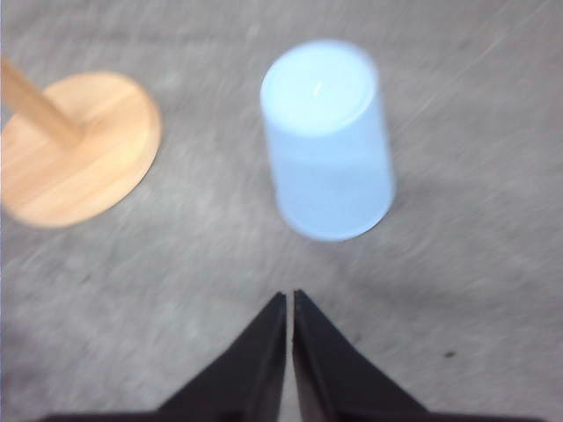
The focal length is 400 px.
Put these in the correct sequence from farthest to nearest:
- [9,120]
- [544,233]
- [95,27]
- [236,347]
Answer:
[95,27]
[9,120]
[544,233]
[236,347]

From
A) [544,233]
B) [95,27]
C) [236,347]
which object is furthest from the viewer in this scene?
[95,27]

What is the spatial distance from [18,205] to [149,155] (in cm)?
10.9

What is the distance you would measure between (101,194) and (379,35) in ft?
0.864

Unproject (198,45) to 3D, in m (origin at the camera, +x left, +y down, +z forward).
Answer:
(0.085, -0.154, 0.373)

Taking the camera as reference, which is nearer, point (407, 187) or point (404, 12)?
point (407, 187)

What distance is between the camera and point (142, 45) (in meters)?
0.386

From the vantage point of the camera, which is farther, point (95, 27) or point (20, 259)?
point (95, 27)

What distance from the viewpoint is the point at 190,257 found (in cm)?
28.3

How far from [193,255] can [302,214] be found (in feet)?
0.285

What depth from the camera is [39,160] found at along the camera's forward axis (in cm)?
32.8

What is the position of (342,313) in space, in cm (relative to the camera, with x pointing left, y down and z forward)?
(-3.4, 6.5, 25.0)

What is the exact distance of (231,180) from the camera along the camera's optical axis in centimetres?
30.5

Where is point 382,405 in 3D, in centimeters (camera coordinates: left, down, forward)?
(-1.6, 3.4, 6.9)

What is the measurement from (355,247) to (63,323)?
208 millimetres

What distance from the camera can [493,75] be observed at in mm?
307

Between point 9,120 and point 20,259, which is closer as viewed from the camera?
point 20,259

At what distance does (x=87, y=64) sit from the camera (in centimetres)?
38.6

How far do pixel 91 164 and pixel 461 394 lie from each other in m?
0.304

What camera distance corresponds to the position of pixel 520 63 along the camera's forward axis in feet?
1.008

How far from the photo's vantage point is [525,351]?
0.225m

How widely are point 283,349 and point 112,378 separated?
20.0 centimetres

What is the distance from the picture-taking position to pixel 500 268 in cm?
24.6
